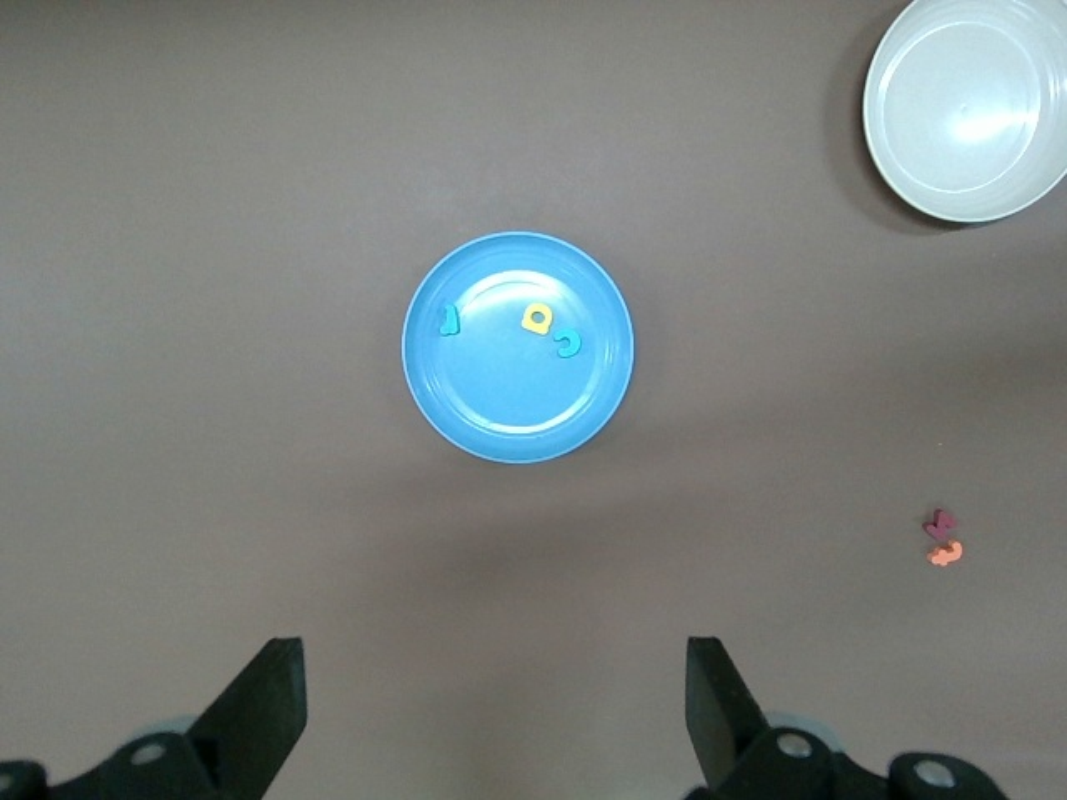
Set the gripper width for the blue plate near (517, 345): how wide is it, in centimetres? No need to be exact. 20 centimetres
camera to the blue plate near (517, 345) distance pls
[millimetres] 571 millimetres
